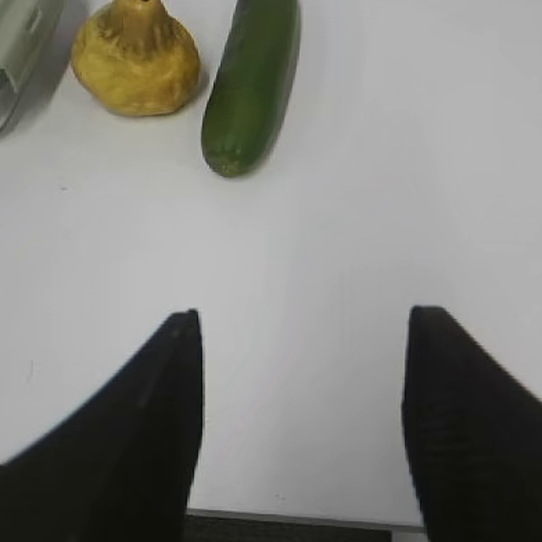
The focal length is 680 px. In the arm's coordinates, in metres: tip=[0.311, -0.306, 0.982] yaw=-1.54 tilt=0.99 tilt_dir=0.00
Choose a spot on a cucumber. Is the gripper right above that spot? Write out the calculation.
Cucumber: at (244, 114)
Spot straight below the gripper: (267, 532)
Offset right in the image ≈ -0.019 m
Offset up in the image ≈ 0.210 m
Image right, in the arm's axes = (cos(yaw), sin(yaw)) = (cos(-1.54), sin(-1.54)) = (0.031, -1.000)
Image up, in the arm's axes = (-sin(yaw), cos(yaw)) = (1.000, 0.031)
Move = offset right × image right + offset up × image up = -0.019 × (0.031, -1.000) + 0.210 × (1.000, 0.031) = (0.209, 0.026) m
Goal = tip + move = (0.311, -0.306) + (0.209, 0.026) = (0.520, -0.280) m
Distance to move = √(0.209² + 0.026²) = 0.211 m
Lined up (within 0.02 m)? 0.211 ≥ 0.02, so no
